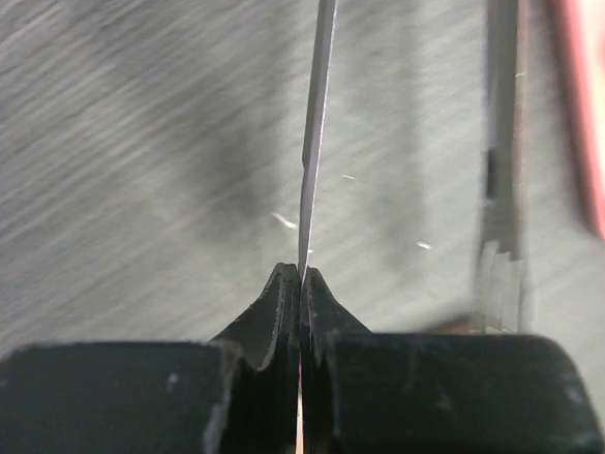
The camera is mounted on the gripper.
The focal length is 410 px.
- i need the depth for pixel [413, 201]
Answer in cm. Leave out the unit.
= 17.7
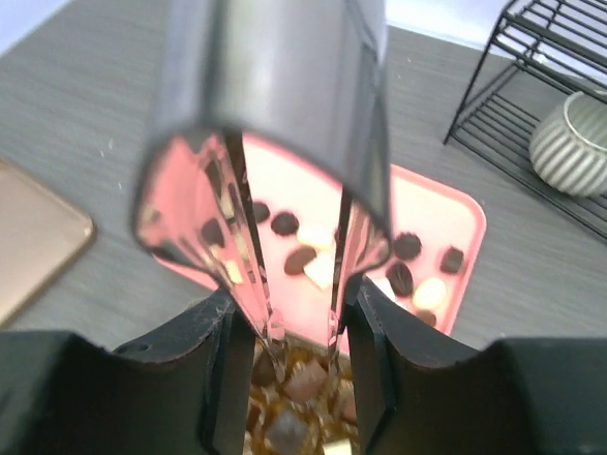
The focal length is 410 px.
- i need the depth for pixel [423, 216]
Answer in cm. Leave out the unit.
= 43.6
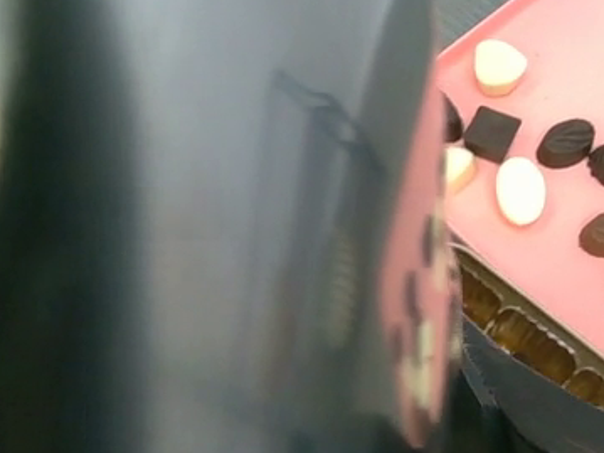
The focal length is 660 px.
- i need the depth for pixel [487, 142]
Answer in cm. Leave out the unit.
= 37.2
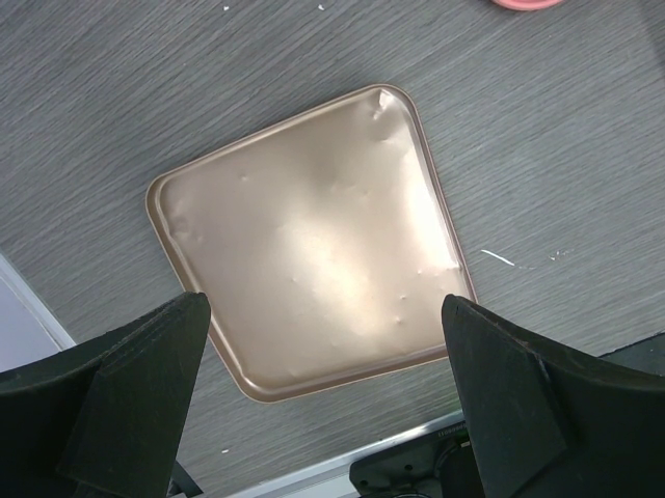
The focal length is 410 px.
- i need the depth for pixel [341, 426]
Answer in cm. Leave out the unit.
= 32.6
